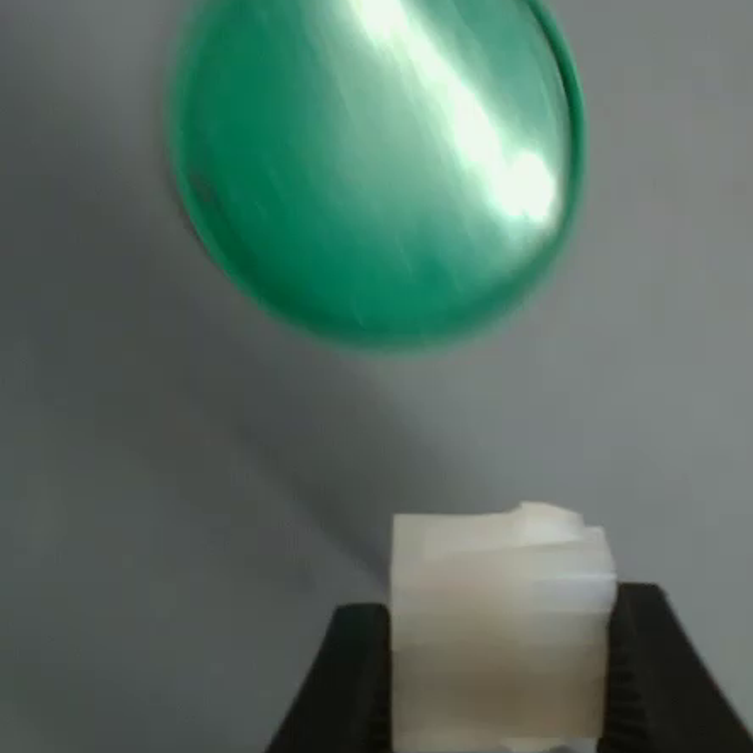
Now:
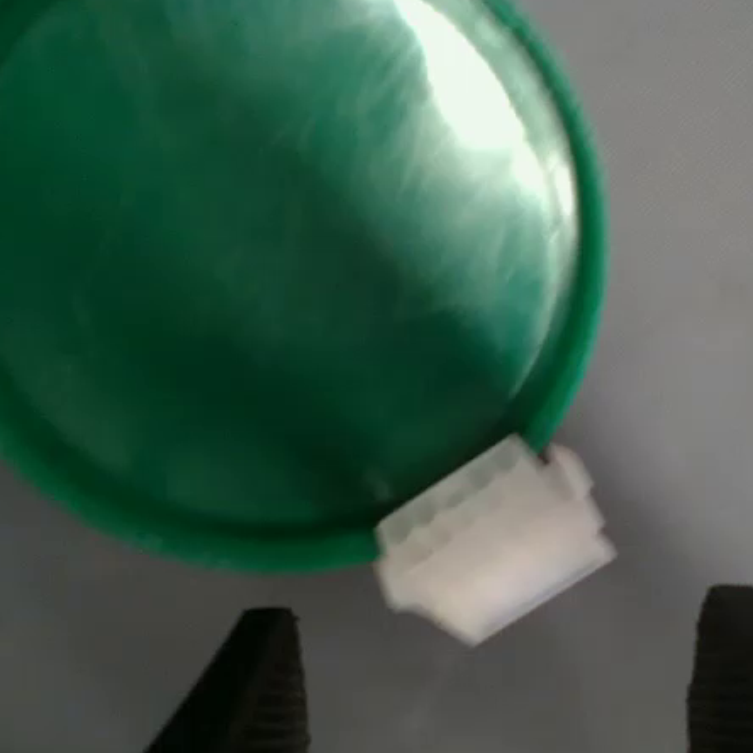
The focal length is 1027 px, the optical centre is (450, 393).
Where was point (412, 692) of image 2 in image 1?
[452, 471]
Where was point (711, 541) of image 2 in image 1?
[645, 376]
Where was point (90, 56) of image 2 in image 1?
[299, 46]
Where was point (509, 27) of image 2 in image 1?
[534, 44]
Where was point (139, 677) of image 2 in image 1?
[279, 446]
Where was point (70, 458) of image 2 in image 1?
[260, 285]
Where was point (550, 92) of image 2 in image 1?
[556, 83]
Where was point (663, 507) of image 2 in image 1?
[616, 351]
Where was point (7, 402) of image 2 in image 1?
[228, 246]
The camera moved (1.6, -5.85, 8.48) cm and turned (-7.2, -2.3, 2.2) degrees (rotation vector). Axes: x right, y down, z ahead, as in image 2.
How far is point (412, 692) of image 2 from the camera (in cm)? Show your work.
Same point in image 1: (452, 471)
Lens distortion: small
Corrected for the turn = (452, 471) rotated by (7.2, 2.3, -2.2) degrees = (494, 341)
Shift in y = 341 - 692 = -351 px
Pixels from centre = 341 - 393 = -52 px
Depth = (focal length * move down - pixels from centre * move ahead) / shift = (1027 * (-5.85) - (-52) * 8.48) / (-351) = (-6007.95 - (-440.96)) / (-351) = -5566.99 / (-351) = 15.9 cm
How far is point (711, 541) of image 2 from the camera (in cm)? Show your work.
Same point in image 1: (645, 376)
Lens distortion: small
Corrected for the turn = (645, 376) rotated by (7.2, 2.3, -2.2) degrees = (687, 237)
Shift in y = 237 - 541 = -304 px
Pixels from centre = 237 - 393 = -156 px
Depth = (focal length * move down - pixels from centre * move ahead) / shift = (1027 * (-5.85) - (-156) * 8.48) / (-304) = (-6007.95 - (-1322.88)) / (-304) = -4685.07 / (-304) = 15.4 cm
